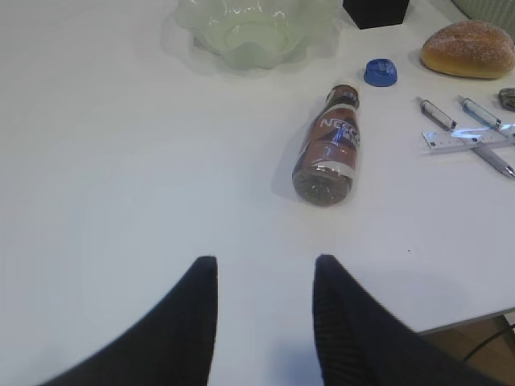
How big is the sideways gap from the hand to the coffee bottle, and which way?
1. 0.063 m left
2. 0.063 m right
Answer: 2. 0.063 m right
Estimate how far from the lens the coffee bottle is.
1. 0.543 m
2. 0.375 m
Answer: 2. 0.375 m
